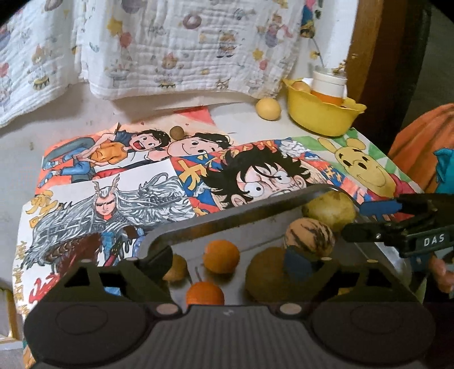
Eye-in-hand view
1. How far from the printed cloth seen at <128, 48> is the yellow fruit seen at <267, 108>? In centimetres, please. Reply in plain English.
The yellow fruit seen at <267, 108> and the printed cloth seen at <128, 48> sit about 33.7cm from each other.
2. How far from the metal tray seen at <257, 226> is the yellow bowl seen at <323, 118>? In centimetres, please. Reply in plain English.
The yellow bowl seen at <323, 118> and the metal tray seen at <257, 226> sit about 31.7cm from each other.
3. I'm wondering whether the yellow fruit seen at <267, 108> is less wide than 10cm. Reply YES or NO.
YES.
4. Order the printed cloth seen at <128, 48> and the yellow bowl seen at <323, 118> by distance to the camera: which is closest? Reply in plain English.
From the camera's viewpoint, the closer of the printed cloth seen at <128, 48> and the yellow bowl seen at <323, 118> is the printed cloth.
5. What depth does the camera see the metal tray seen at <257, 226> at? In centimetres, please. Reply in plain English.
From the viewpoint of this photo, the metal tray seen at <257, 226> is 25.0cm away.
